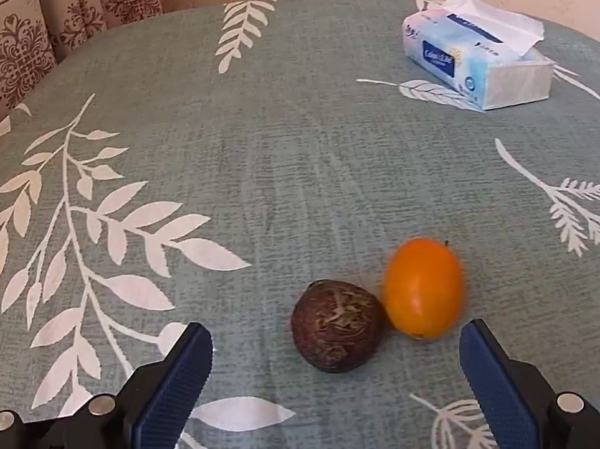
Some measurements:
> Rotate the picture 90 degrees clockwise: which edge, bottom or top, is the tissue box at (448, 45) now closer to?
Bottom.
> If I push the orange fruit at (424, 278) from its left side, will it move toward the centre or away from the centre of the photo?
Away from the centre.
> To slide the orange fruit at (424, 278) to the nearest side edge of the photo, which way should it move, right or left?
Right.
> If a grasp were aimed at the exact centre of this view, on which side of the tissue box at (448, 45) would the gripper close, left or right?
Left.
